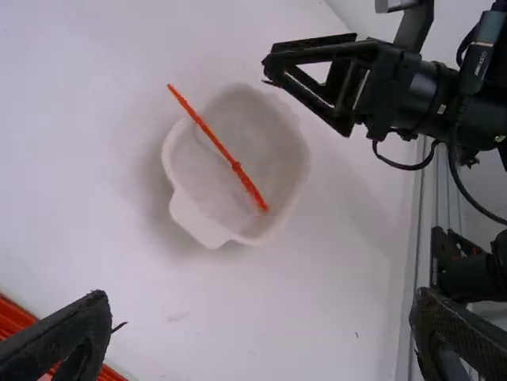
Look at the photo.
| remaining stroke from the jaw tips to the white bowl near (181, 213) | 6.0 inches. |
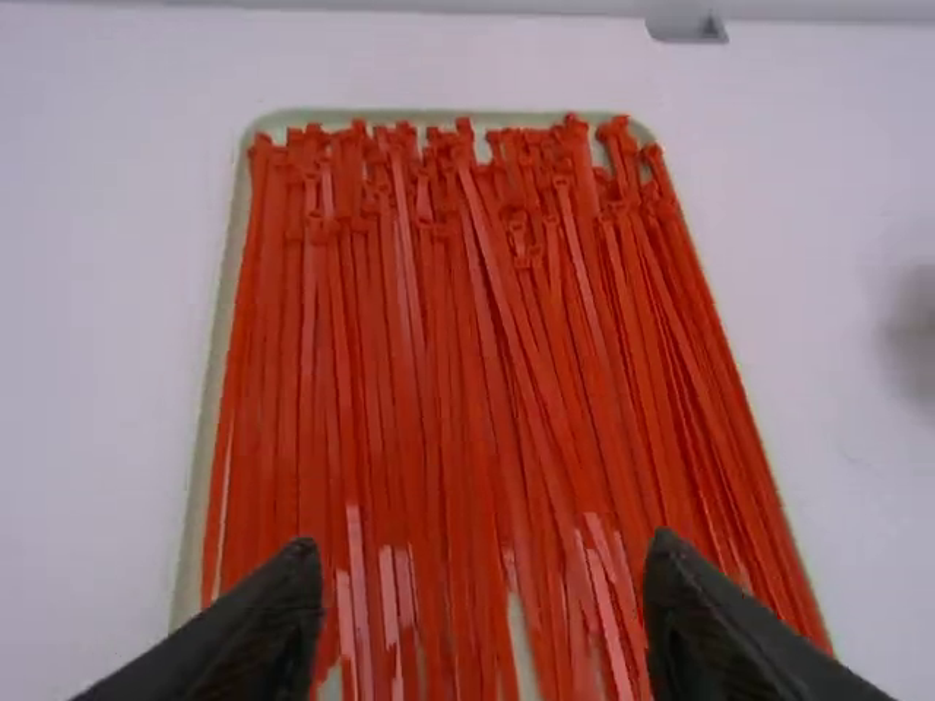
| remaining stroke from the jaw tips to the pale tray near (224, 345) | 7.2 inches. |
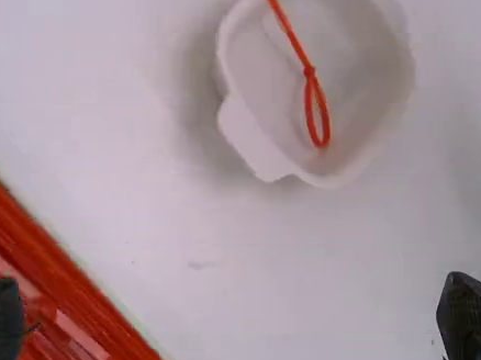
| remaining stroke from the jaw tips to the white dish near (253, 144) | 6.4 inches. |
